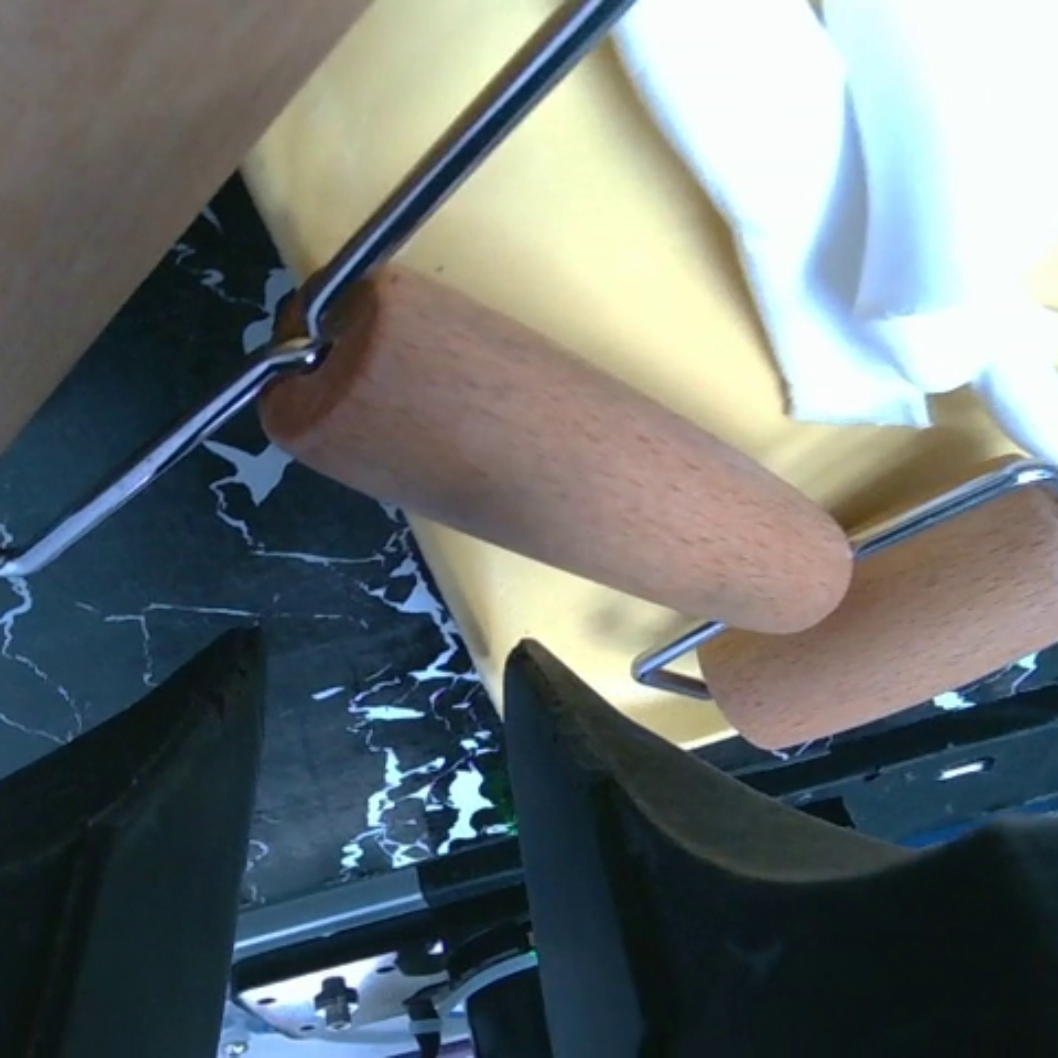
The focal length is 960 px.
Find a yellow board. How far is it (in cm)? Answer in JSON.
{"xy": [585, 241], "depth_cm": 11.4}
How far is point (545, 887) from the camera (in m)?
0.11
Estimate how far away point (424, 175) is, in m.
0.07
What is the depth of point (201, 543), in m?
0.15
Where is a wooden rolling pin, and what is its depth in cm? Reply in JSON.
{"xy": [455, 417], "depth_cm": 9.0}
